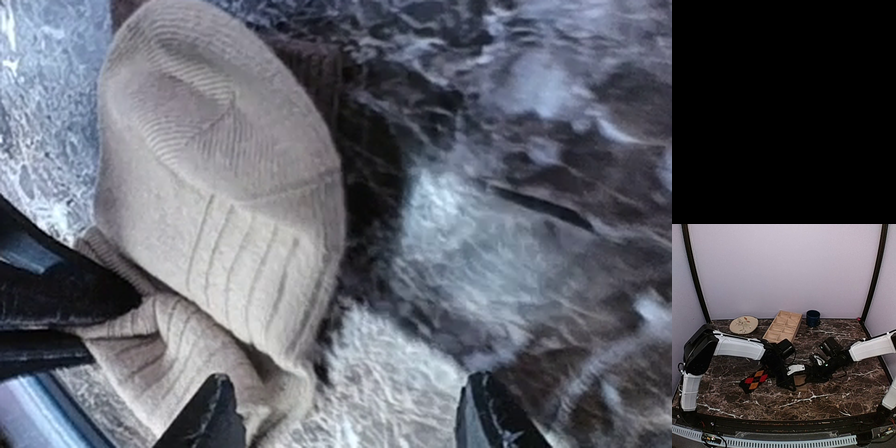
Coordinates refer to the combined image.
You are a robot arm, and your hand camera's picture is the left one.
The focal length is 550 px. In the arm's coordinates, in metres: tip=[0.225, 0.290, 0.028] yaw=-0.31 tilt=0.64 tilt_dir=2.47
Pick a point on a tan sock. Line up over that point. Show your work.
Tan sock: pixel (211, 179)
Going straight down, the gripper lands at: (401, 375)
Offset right in the picture ≈ -0.035 m
Offset up in the picture ≈ 0.042 m
Picture right, in the arm's axes = (cos(yaw), sin(yaw)) = (cos(-0.31), sin(-0.31)) = (0.952, -0.305)
Picture up, in the arm's axes = (-sin(yaw), cos(yaw)) = (0.305, 0.952)
Move = offset right × picture right + offset up × picture up = -0.035 × (0.952, -0.305) + 0.042 × (0.305, 0.952) = (-0.021, 0.051) m
New position = tip + move = (0.225, 0.290) + (-0.021, 0.051) = (0.204, 0.341) m
Distance to move = √((-0.021)² + 0.051²) = 0.055 m
Lined up already (within 0.02 m)? 0.055 ≥ 0.02, so no
